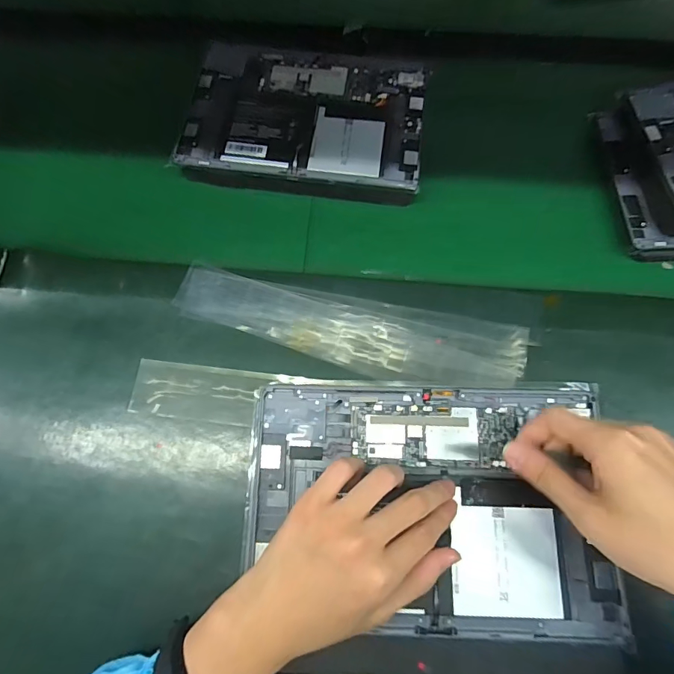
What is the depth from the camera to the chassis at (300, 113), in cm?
47.2
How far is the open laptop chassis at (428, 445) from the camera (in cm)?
31.1
